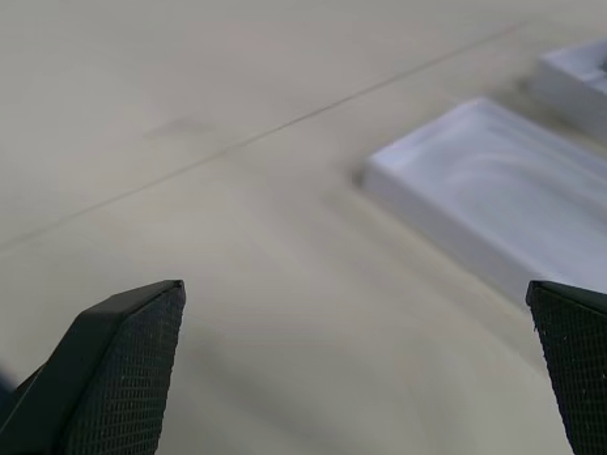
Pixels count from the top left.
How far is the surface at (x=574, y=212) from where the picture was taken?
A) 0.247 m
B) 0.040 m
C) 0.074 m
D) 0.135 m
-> A) 0.247 m
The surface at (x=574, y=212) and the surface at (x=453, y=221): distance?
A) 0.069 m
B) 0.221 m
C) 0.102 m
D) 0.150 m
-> A) 0.069 m
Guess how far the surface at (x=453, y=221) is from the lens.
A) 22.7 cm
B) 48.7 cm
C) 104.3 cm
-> A) 22.7 cm
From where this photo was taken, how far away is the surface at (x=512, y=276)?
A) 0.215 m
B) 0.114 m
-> A) 0.215 m
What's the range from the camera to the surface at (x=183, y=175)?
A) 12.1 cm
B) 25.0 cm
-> B) 25.0 cm
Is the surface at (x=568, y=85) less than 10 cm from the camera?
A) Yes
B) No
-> B) No
